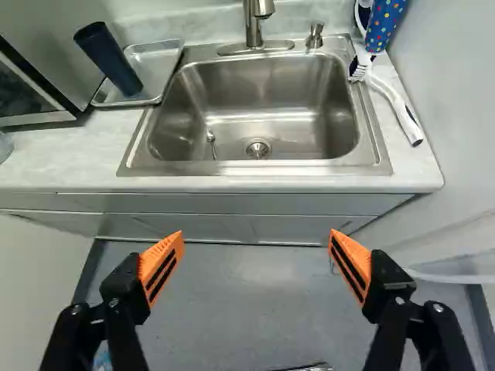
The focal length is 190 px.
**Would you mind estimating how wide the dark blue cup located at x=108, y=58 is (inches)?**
3.1 inches.

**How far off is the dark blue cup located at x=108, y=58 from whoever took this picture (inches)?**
18.9 inches.

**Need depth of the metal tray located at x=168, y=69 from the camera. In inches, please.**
24.5 inches.

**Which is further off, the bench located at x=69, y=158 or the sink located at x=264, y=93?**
The sink.

